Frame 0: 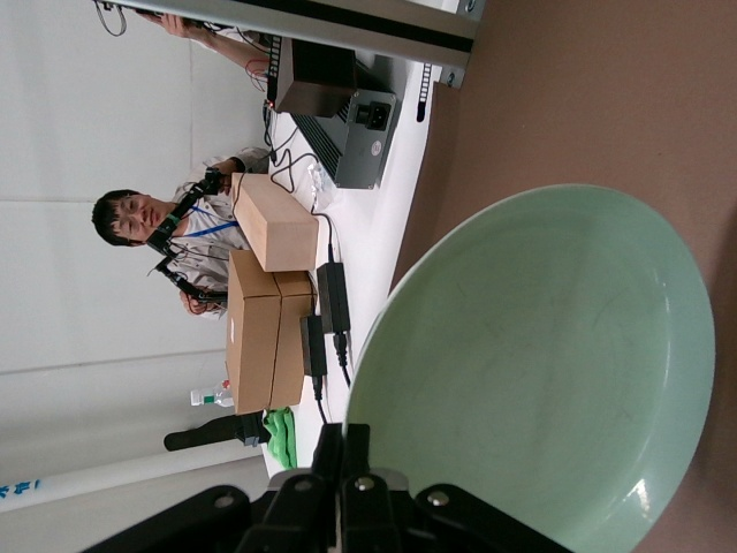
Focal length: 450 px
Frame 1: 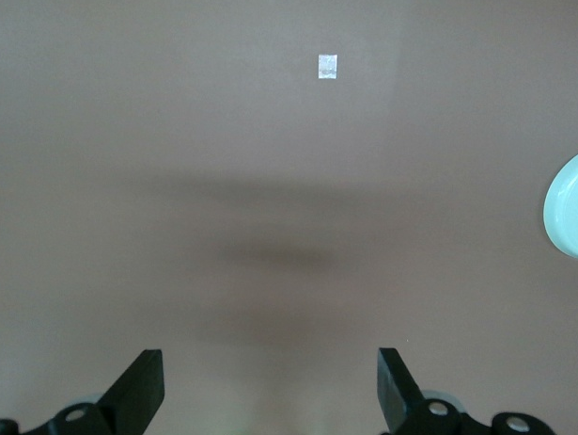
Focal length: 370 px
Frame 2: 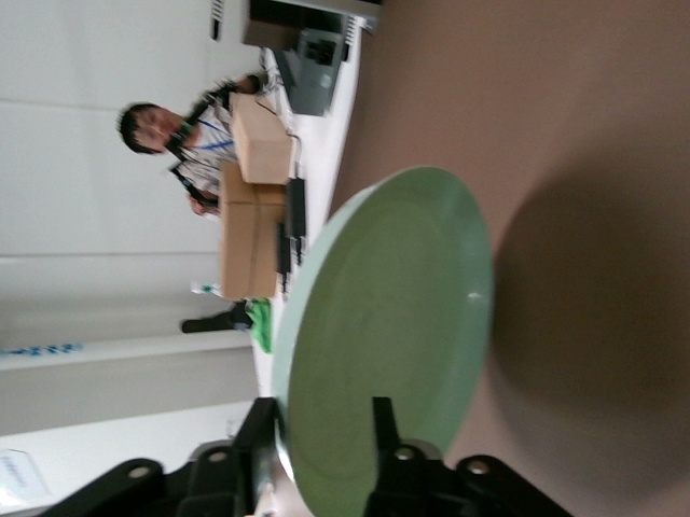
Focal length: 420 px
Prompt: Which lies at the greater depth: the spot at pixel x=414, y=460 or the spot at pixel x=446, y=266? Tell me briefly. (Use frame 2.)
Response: Farther: the spot at pixel x=446, y=266

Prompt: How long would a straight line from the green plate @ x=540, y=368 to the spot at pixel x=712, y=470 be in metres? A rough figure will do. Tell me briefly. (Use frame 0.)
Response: Roughly 0.13 m in a straight line.

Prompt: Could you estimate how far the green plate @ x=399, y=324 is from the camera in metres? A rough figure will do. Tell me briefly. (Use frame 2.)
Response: It's 0.22 m away.

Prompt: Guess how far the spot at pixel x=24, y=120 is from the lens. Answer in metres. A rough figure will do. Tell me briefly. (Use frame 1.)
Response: I'd estimate 0.50 m.

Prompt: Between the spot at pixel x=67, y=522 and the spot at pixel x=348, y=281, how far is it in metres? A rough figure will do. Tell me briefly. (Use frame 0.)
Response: Looks like 2.26 m.

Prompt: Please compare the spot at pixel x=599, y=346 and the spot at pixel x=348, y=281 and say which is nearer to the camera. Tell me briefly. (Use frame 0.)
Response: Looks like the spot at pixel x=599, y=346.

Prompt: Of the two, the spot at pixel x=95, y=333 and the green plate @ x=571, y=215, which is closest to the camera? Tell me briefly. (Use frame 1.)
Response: The green plate @ x=571, y=215 sits closer.

